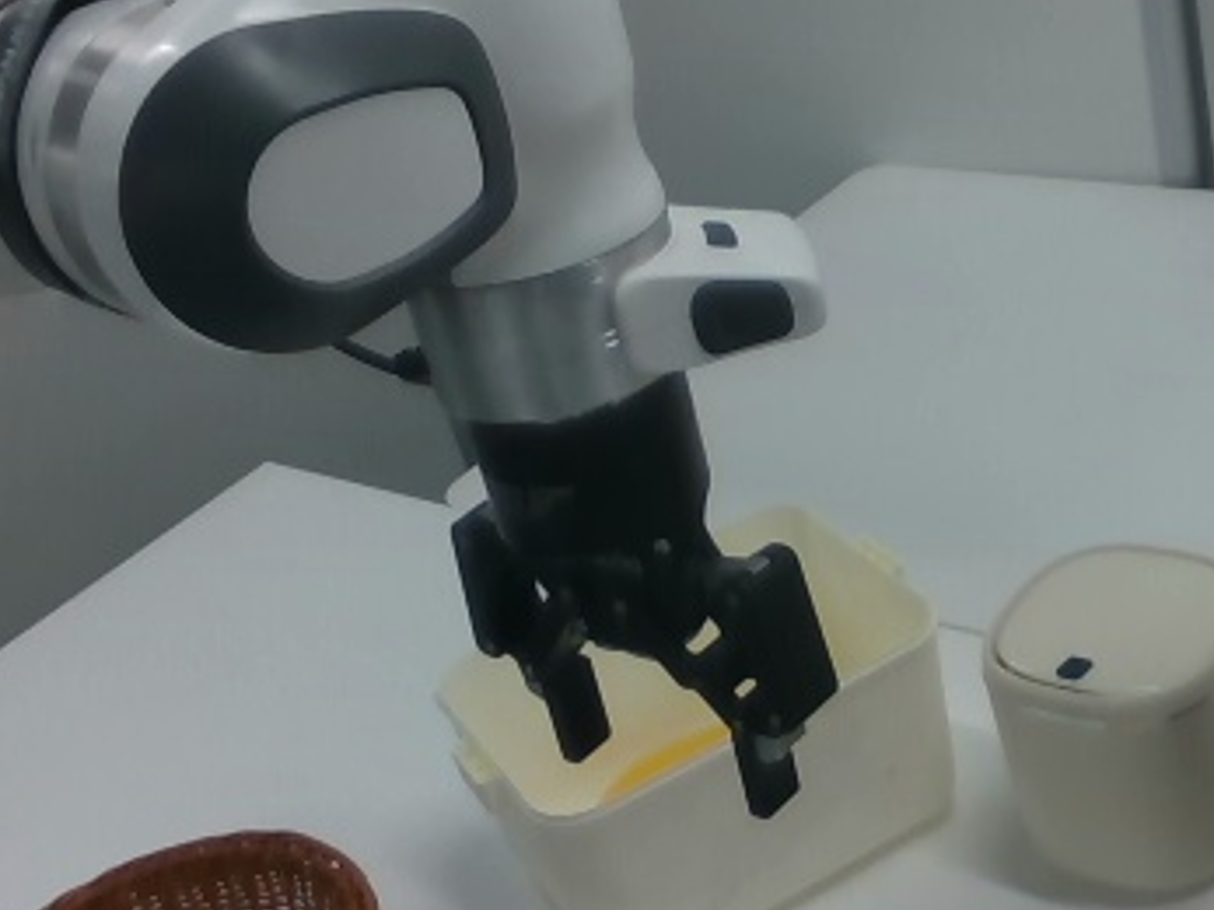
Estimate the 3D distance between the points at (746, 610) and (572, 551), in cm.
6.0
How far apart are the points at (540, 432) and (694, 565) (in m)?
0.07
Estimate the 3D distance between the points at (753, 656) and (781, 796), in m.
0.07
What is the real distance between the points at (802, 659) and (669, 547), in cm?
6.0
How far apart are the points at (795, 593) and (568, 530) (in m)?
0.08
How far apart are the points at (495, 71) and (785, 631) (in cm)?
20.5
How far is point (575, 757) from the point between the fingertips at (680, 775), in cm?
4.5
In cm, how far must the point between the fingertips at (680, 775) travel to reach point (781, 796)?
5.7
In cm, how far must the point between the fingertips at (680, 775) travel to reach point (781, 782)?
5.9
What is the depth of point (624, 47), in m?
0.64
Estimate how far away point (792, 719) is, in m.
0.70
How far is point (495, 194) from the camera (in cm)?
60.1
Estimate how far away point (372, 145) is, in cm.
56.4
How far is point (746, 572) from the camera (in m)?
0.69
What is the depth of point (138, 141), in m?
0.55
